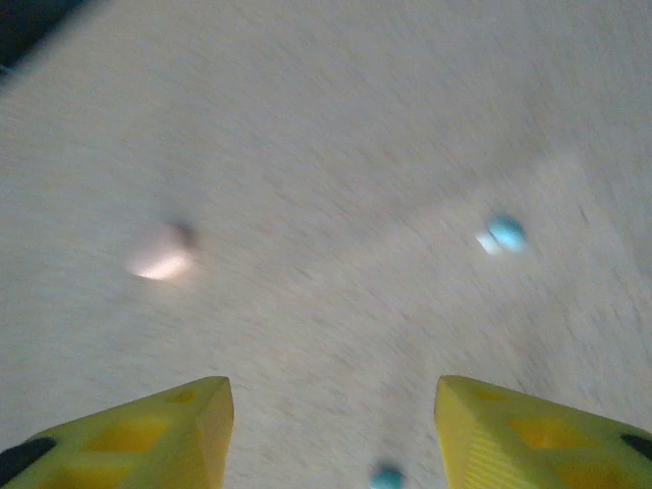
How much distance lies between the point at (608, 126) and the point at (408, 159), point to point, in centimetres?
Approx. 12 cm
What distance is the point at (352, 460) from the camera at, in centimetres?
Approx. 28 cm
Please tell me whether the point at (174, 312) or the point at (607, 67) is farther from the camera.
The point at (174, 312)
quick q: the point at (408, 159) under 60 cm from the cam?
Yes
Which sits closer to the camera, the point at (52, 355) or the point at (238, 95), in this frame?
The point at (238, 95)
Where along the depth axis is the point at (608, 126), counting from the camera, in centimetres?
Approx. 24 cm
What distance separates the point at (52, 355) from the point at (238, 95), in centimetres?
Approx. 33 cm
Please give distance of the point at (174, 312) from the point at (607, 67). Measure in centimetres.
Approx. 37 cm
